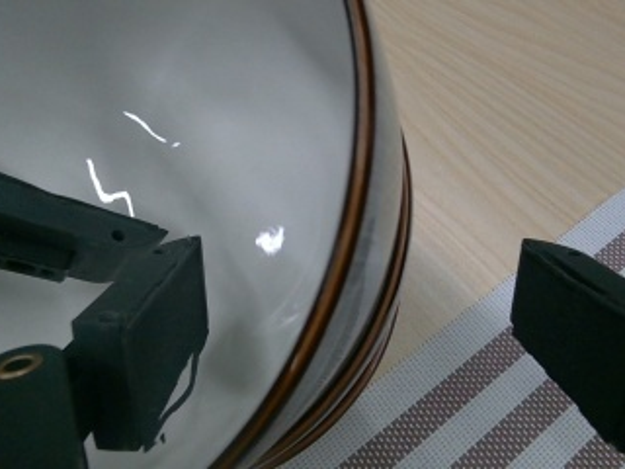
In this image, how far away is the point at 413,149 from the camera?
0.710ft

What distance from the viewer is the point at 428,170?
209 mm

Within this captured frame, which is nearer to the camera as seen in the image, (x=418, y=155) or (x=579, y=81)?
(x=418, y=155)

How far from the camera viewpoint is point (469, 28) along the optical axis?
0.263 m

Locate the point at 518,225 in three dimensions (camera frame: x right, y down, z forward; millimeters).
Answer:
(94, -4, 191)

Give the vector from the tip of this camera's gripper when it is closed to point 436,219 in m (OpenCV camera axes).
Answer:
(0.046, -0.013, 0.083)

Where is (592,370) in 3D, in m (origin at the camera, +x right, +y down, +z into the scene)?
(0.048, 0.023, 0.071)

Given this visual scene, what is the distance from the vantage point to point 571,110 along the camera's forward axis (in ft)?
0.737

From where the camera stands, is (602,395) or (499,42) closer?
(602,395)

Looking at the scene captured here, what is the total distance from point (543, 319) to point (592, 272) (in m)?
0.014

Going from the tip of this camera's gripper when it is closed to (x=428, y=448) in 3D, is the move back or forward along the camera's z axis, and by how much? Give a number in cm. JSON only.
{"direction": "forward", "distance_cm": 3.7}

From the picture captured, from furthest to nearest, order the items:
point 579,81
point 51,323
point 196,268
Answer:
point 579,81 > point 51,323 > point 196,268

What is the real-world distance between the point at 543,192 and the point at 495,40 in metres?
0.114

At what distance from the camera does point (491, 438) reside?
0.149 meters

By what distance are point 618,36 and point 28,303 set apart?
0.348 metres

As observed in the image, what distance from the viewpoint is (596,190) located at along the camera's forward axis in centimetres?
19.9

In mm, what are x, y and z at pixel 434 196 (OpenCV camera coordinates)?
(59, -18, 202)

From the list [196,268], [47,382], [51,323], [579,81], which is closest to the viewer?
[47,382]

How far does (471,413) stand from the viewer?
6.05 inches

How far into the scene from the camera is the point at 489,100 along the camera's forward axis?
0.759 feet

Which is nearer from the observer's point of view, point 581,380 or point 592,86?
point 581,380

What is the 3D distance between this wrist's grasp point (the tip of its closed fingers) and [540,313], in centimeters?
4.5

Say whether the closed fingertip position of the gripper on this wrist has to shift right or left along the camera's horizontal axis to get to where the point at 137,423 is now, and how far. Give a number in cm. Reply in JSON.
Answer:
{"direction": "left", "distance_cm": 4.0}

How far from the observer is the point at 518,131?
0.718 feet

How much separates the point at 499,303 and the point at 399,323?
0.140 ft

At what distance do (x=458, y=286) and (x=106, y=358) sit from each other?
5.75 inches
